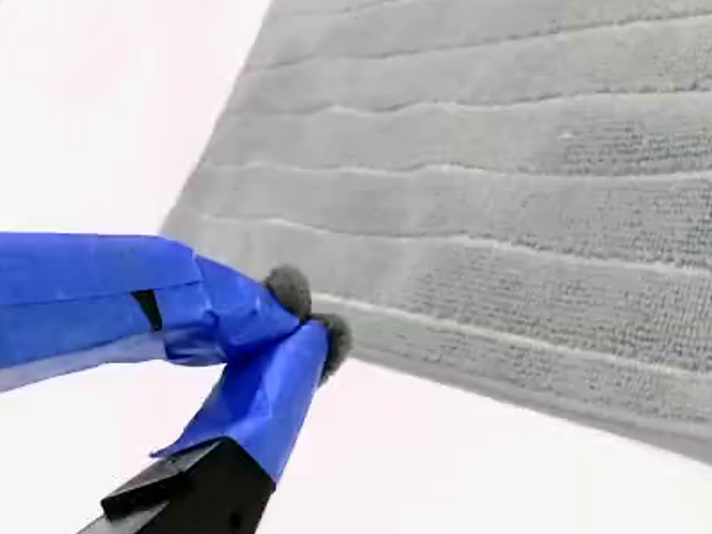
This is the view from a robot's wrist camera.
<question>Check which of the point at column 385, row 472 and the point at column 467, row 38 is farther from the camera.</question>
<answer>The point at column 467, row 38</answer>
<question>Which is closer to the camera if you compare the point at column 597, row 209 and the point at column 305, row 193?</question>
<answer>The point at column 597, row 209</answer>
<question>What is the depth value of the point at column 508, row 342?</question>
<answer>About 0.225 m</answer>
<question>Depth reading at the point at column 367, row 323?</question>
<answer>About 0.262 m</answer>
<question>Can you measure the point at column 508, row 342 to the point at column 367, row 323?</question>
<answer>About 0.054 m</answer>
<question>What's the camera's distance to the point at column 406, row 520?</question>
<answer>About 0.229 m</answer>
